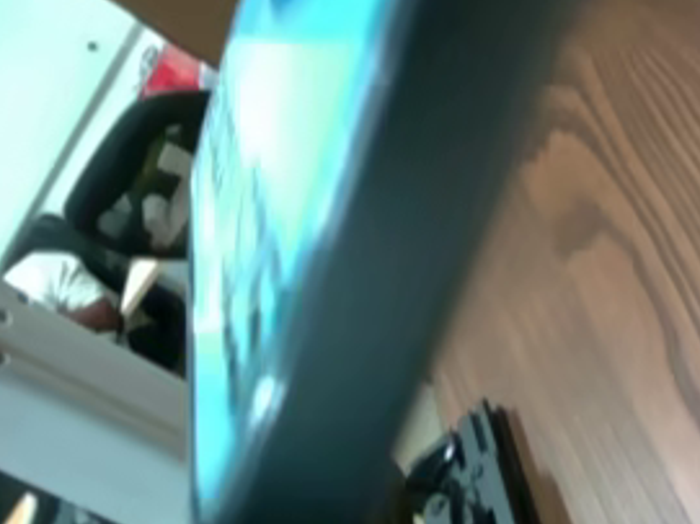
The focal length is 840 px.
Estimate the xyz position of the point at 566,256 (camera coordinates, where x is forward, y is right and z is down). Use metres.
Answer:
(0.573, 0.144, -0.004)

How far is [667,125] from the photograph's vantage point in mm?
544

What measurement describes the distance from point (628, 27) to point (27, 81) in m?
2.12

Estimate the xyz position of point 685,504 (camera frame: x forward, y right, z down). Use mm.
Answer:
(414, 159, 115)

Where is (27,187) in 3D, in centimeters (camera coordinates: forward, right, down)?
(251.8, -100.0, -23.1)

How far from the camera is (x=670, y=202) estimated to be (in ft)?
1.68

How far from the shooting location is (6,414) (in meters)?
0.31

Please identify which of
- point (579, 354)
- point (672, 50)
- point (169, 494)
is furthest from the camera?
point (672, 50)

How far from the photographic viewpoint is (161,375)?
13.99 inches

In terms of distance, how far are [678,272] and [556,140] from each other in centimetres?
19.4

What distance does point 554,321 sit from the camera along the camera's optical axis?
55.8 cm

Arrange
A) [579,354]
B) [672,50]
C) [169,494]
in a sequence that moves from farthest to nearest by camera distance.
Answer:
[672,50] > [579,354] > [169,494]

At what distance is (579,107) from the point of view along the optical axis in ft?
2.10

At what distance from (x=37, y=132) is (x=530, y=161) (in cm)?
211.0

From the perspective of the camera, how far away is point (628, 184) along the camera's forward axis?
1.806 feet

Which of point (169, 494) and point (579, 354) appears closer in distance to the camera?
point (169, 494)

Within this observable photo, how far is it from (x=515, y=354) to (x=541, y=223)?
0.338 feet

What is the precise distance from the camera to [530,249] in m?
0.61

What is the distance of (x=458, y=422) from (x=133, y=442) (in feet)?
1.05

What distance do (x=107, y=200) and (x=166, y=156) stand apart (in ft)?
2.58

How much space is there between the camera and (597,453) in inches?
18.77
